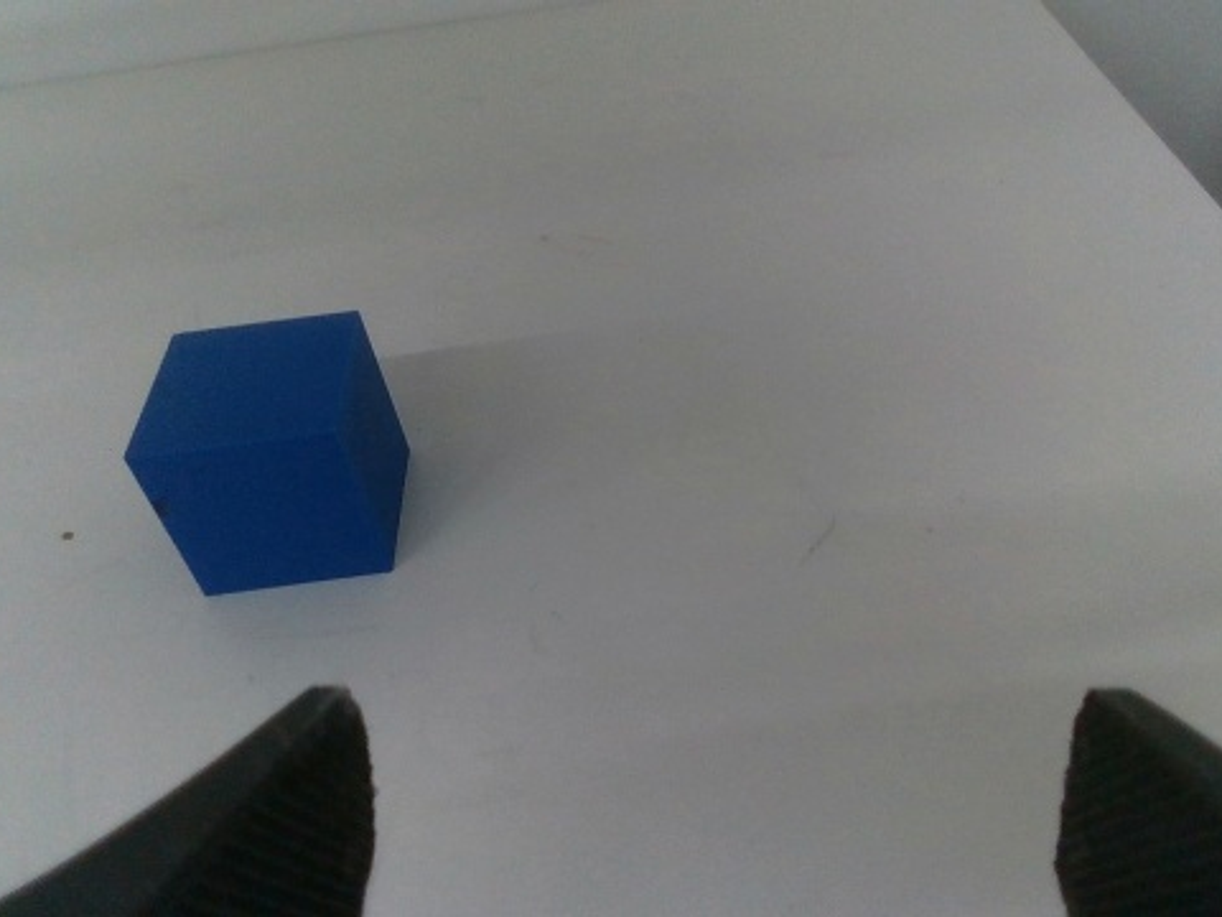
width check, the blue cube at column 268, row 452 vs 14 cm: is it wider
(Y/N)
N

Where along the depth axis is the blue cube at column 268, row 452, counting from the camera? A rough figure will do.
The depth is 11 in.

